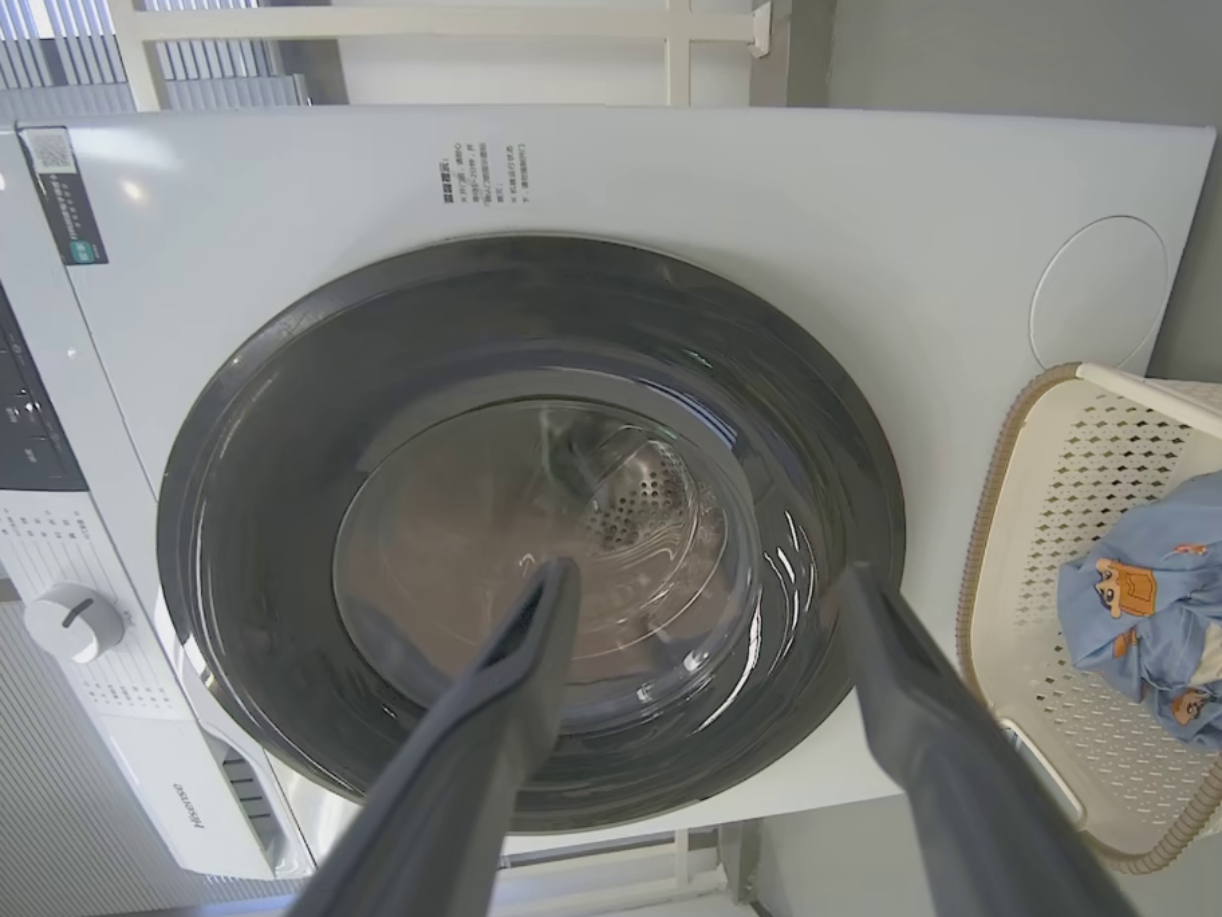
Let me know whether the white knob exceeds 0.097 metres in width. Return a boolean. false
